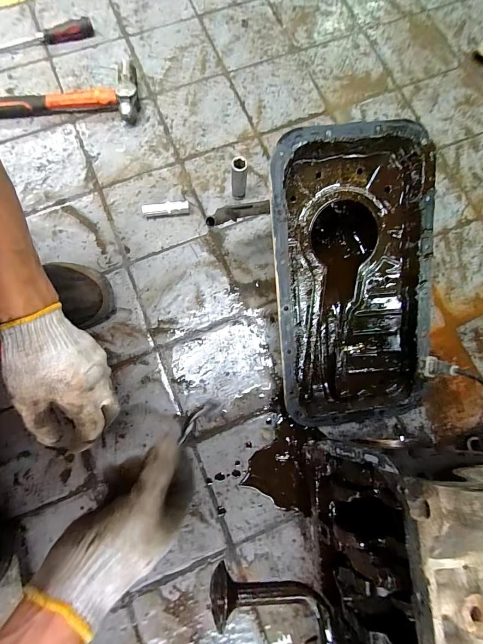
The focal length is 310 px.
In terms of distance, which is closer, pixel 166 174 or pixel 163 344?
pixel 163 344

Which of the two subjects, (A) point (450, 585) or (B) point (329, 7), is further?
(B) point (329, 7)

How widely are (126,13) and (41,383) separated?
767 mm

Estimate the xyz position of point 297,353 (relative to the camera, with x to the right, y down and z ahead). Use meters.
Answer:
(0.077, 0.044, 0.427)

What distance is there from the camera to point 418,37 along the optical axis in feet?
2.133

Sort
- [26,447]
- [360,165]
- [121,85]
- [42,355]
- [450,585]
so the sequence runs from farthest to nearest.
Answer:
[121,85], [26,447], [360,165], [42,355], [450,585]

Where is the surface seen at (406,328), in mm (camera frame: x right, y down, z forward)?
(237, 10, 448)

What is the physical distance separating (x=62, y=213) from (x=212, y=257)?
0.277 metres

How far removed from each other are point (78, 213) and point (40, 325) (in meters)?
0.316

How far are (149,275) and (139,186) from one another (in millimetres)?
171

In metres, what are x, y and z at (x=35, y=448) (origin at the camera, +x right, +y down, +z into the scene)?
(-0.306, 0.188, 0.463)

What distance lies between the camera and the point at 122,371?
0.489m

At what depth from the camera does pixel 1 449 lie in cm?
45.9

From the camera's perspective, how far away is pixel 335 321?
47.3 centimetres

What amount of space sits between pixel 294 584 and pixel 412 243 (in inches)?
16.04

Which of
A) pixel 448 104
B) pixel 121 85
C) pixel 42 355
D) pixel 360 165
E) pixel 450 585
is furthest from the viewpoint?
pixel 448 104

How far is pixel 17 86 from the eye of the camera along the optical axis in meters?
0.592

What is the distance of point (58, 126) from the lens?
0.575 m

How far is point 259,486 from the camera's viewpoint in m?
0.463

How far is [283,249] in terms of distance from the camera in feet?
1.276

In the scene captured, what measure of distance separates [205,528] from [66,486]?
212mm

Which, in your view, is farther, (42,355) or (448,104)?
(448,104)

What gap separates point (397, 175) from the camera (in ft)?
1.338
